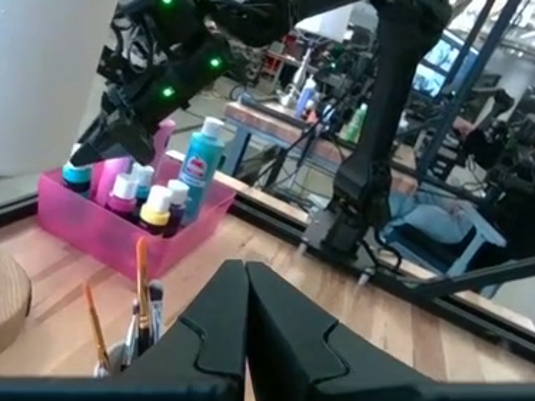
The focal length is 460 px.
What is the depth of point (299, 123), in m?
1.91
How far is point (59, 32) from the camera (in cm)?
27.1
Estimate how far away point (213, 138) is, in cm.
65.8
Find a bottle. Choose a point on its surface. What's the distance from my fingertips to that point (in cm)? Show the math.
Where the fingertips would meet: pixel (244, 291), depth ≈ 11.0 cm
Bottle: pixel (206, 146), depth ≈ 65.8 cm
Ahead = object depth - fingertip depth = 65.8 - 11.0 = 54.8 cm
Right of the fingertips ≈ -0.3 cm
Down from the fingertips ≈ -10.8 cm
Straight-line distance = sqrt(ahead^2 + right^2 + down^2) = sqrt(54.8^2 + (-0.3)^2 + (-10.8)^2) = 55.9 cm
